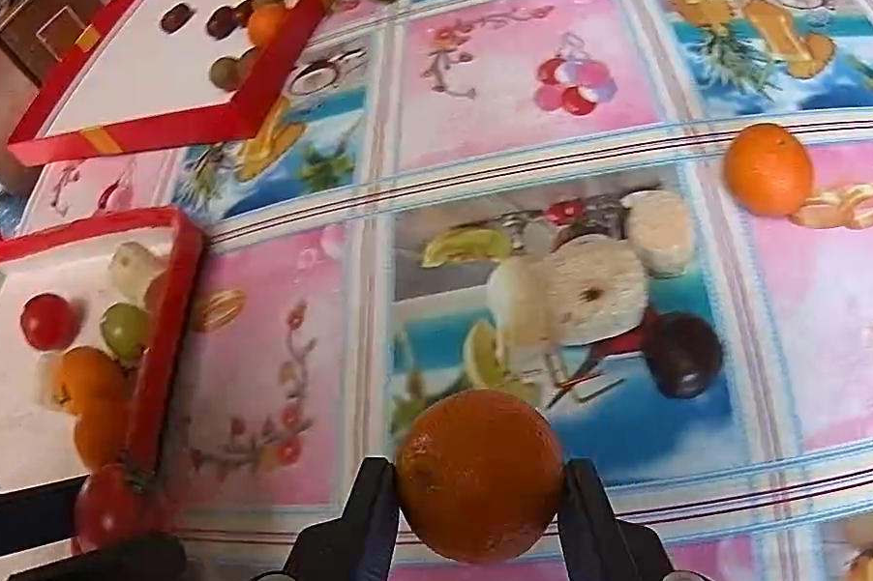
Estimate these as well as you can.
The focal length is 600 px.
Input: If the tomato at pixel <51, 322> is to end up where the orange at pixel <482, 466> is now, must it go right or left in the camera view?
A. left
B. right
Output: B
Input: Looking at this photo directly, which side of the picture is the tomato at pixel <51, 322> on, right or left?
A. right
B. left
Output: B
Input: If this were one lens of a stereo pair, which would show the larger disparity between left and right images: the tomato at pixel <51, 322> or the orange at pixel <482, 466>?
A. the tomato
B. the orange
Output: B
Input: Would a line sliding down from the top of the photo reach the orange at pixel <482, 466> before the tomato at pixel <51, 322>?
A. yes
B. no
Output: B
Input: For a loop over y counting down from height-1 in top-left-origin pixel coordinates, which is reached first, the orange at pixel <482, 466> or the tomato at pixel <51, 322>?
A. the orange
B. the tomato
Output: A
